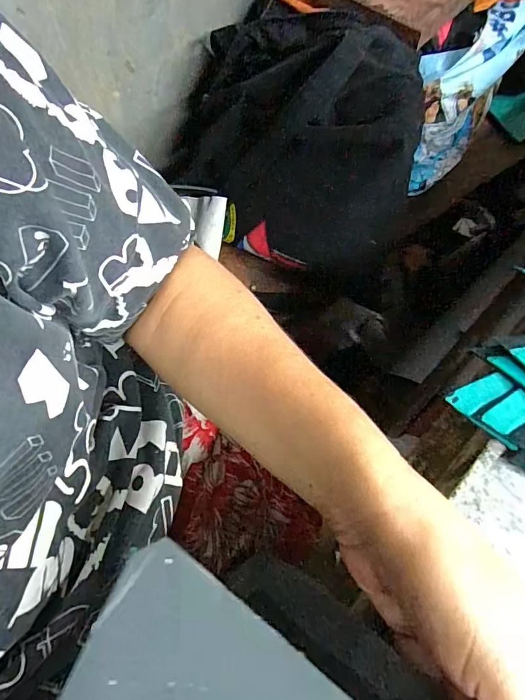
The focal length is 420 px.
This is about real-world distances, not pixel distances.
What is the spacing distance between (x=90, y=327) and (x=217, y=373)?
3.21 inches

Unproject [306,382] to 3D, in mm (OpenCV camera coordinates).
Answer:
(22, 15, 218)

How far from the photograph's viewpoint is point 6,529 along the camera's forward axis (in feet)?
0.698

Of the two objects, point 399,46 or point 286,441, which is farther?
point 399,46

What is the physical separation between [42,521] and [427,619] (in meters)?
0.207

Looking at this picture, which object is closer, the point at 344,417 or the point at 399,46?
the point at 344,417

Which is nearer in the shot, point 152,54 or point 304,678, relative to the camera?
point 304,678

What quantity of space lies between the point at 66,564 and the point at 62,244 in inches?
8.60

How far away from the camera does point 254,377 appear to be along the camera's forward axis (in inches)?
9.02

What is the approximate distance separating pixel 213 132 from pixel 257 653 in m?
0.509

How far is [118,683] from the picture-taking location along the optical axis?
0.121 meters

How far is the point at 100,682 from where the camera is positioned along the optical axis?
11.9 cm

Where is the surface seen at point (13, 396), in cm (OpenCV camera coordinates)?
(-11.3, 2.0, 18.5)

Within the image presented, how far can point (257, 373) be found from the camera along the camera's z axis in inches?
9.01

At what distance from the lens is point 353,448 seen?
19.3 cm

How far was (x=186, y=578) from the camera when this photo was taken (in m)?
0.134

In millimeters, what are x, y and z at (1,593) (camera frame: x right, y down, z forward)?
(-143, 131, 234)

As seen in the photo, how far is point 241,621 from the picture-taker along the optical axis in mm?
137

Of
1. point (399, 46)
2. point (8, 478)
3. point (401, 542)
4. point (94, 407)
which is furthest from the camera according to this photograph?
point (399, 46)

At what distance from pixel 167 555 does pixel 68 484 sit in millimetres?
159

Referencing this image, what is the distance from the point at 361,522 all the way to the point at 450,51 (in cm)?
49.1

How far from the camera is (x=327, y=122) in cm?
40.7

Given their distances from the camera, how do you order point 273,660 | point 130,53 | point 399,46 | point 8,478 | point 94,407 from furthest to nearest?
point 130,53, point 399,46, point 94,407, point 8,478, point 273,660
